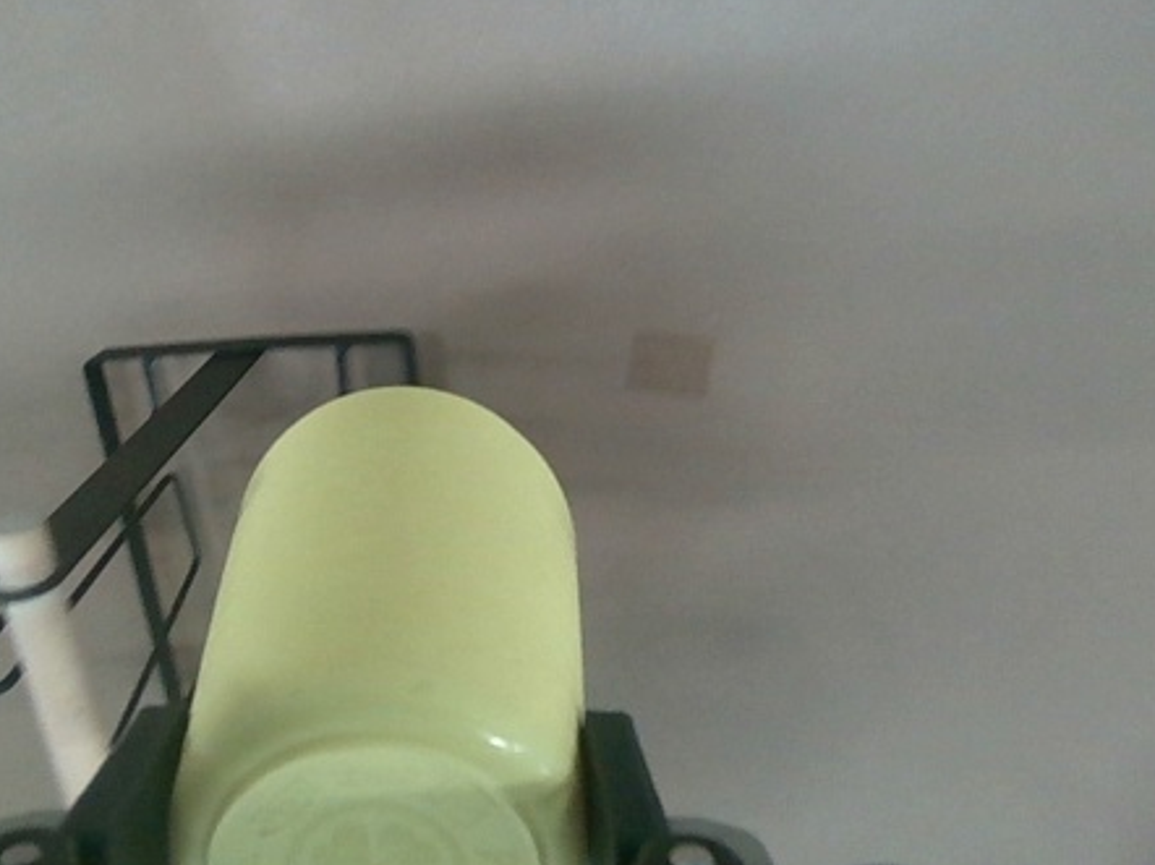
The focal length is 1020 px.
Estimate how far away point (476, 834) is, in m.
0.130
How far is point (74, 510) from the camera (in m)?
0.268
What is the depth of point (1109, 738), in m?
0.410
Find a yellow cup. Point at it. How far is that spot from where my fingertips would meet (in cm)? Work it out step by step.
Where the fingertips would meet: at (392, 759), depth ≈ 16.4 cm
Yellow cup: at (380, 837), depth ≈ 13.0 cm
Ahead = object depth - fingertip depth = 13.0 - 16.4 = -3.4 cm
Right of the fingertips ≈ 0.1 cm
Down from the fingertips ≈ -0.2 cm
Distance = √(ahead² + right² + down²) = √((-3.4)² + 0.1² + (-0.2)²) = 3.4 cm
